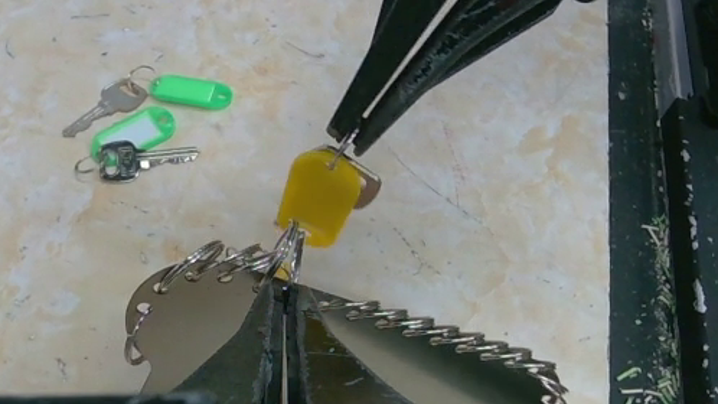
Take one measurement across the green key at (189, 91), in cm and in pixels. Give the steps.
True size ≈ 4.8 cm
Endpoints: (150, 85), (231, 98)
Apparent size = sqrt((231 - 150)^2 + (98 - 85)^2) = 82 px
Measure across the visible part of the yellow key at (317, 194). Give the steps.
True size ≈ 2.1 cm
Endpoints: (289, 174), (348, 216)
Apparent size = sqrt((348 - 289)^2 + (216 - 174)^2) = 72 px
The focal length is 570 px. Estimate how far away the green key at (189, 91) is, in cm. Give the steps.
Depth = focal length * true size / apparent size = 570 * 4.8 / 82 = 33.4 cm
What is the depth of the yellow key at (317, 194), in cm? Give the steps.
Depth = focal length * true size / apparent size = 570 * 2.1 / 72 = 16.6 cm
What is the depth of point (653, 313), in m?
0.286
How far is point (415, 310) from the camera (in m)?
0.263
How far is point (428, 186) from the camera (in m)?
0.302
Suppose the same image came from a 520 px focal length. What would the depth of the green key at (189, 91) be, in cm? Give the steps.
Depth = focal length * true size / apparent size = 520 * 4.8 / 82 = 30.4 cm
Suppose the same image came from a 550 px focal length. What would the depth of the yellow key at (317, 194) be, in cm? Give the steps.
Depth = focal length * true size / apparent size = 550 * 2.1 / 72 = 16.0 cm
